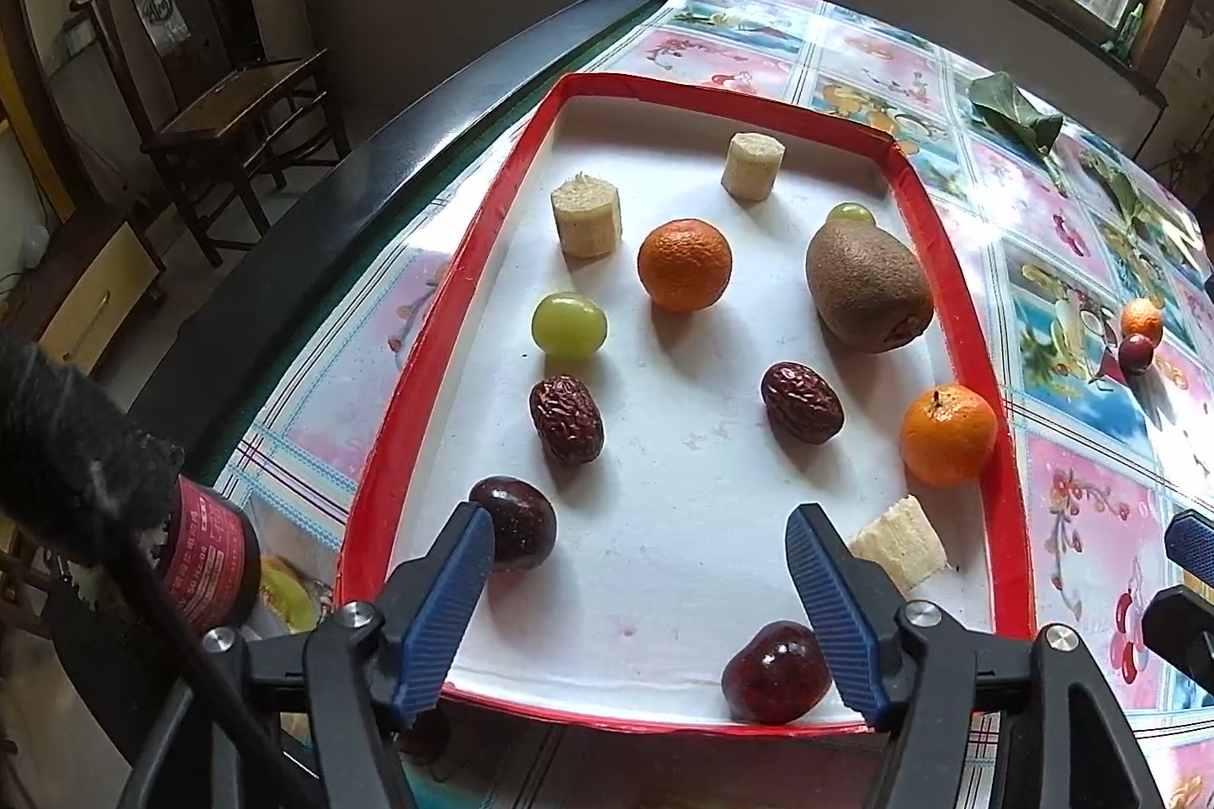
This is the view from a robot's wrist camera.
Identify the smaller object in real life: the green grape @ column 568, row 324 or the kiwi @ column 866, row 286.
the green grape
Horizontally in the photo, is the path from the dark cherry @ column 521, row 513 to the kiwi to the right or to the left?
right
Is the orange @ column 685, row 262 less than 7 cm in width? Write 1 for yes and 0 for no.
1
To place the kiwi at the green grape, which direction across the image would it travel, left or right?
left
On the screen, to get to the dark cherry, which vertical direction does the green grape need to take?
down
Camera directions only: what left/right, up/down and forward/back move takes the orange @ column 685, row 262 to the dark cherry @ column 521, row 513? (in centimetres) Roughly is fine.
left by 5 cm / down by 8 cm / back by 5 cm
